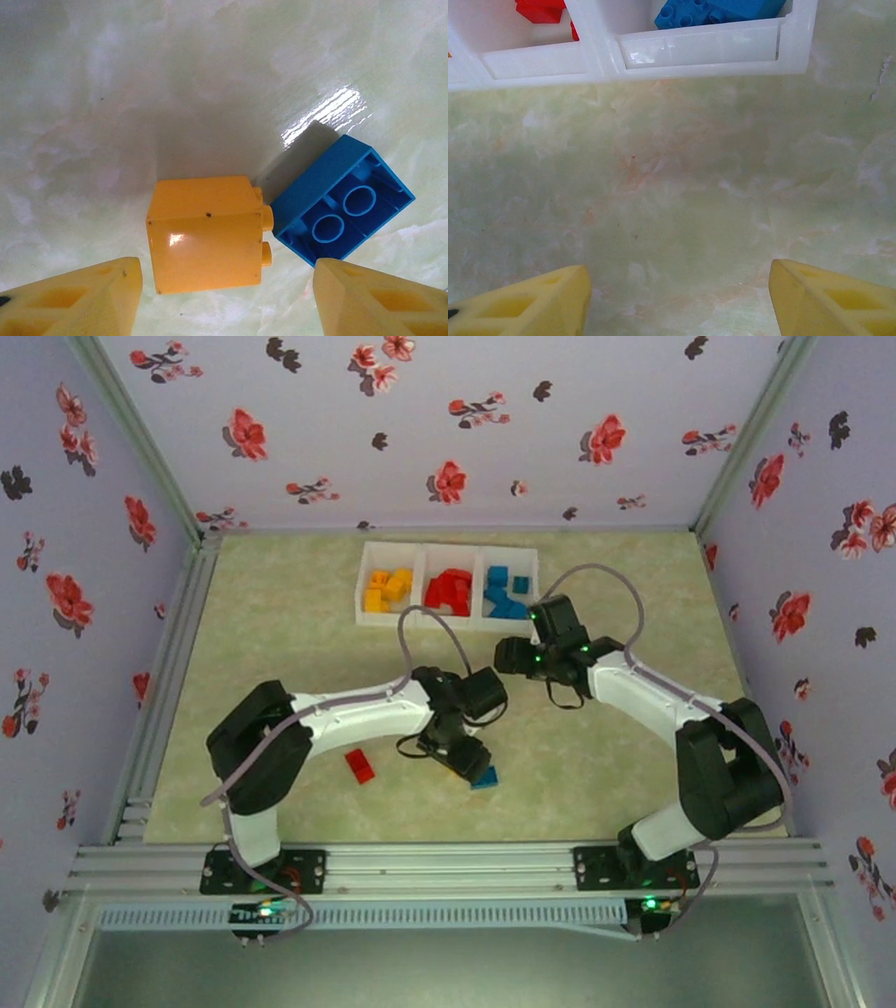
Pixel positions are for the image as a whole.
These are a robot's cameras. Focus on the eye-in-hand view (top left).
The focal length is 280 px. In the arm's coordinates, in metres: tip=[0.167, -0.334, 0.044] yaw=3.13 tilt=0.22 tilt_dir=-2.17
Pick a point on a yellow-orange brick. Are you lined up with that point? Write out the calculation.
Yellow-orange brick: pixel (205, 235)
Going straight down, the gripper lands at: (226, 253)
Gap right in the picture ≈ -0.007 m
Gap up in the picture ≈ 0.008 m
Picture right, in the arm's axes = (cos(yaw), sin(yaw)) = (cos(3.13), sin(3.13)) = (-1.000, 0.012)
Picture up, in the arm's axes = (-sin(yaw), cos(yaw)) = (-0.012, -1.000)
Move = gap right × picture right + gap up × picture up = -0.007 × (-1.000, 0.012) + 0.008 × (-0.012, -1.000) = (0.007, -0.008) m
Goal = tip + move = (0.167, -0.334) + (0.007, -0.008) = (0.174, -0.342) m
Distance to move = √(0.007² + (-0.008)²) = 0.011 m
Lined up (within 0.02 m)? 0.011 < 0.02, so yes
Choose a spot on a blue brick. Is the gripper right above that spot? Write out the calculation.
Blue brick: pixel (342, 203)
Going straight down, the gripper lands at: (226, 253)
Gap right in the picture ≈ 0.045 m
Gap up in the picture ≈ 0.013 m
Picture right, in the arm's axes = (cos(yaw), sin(yaw)) = (cos(3.13), sin(3.13)) = (-1.000, 0.012)
Picture up, in the arm's axes = (-sin(yaw), cos(yaw)) = (-0.012, -1.000)
Move = gap right × picture right + gap up × picture up = 0.045 × (-1.000, 0.012) + 0.013 × (-0.012, -1.000) = (-0.045, -0.012) m
Goal = tip + move = (0.167, -0.334) + (-0.045, -0.012) = (0.122, -0.346) m
Distance to move = √((-0.045)² + (-0.012)²) = 0.047 m
Lined up (within 0.02 m)? 0.047 ≥ 0.02, so no
